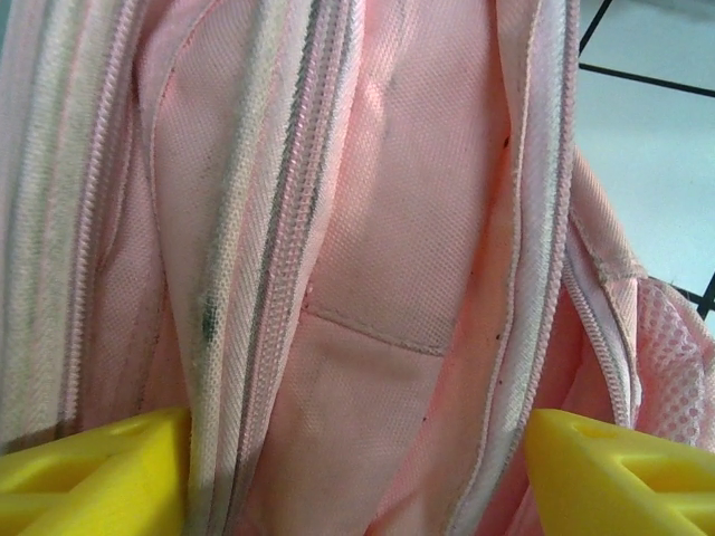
At what distance from the camera does pixel (93,57) appear?
77 mm
Say the depth of pixel (155,39).
81 mm
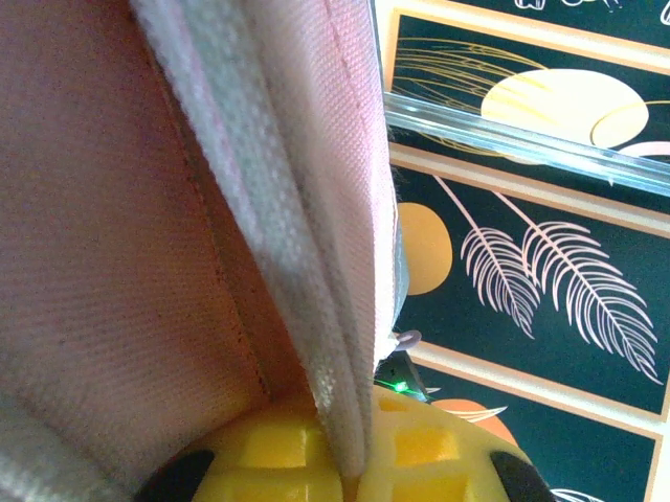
At what distance from the camera does pixel (171,265) appear?
80 mm
Say the depth of pixel (628,450).
689 mm
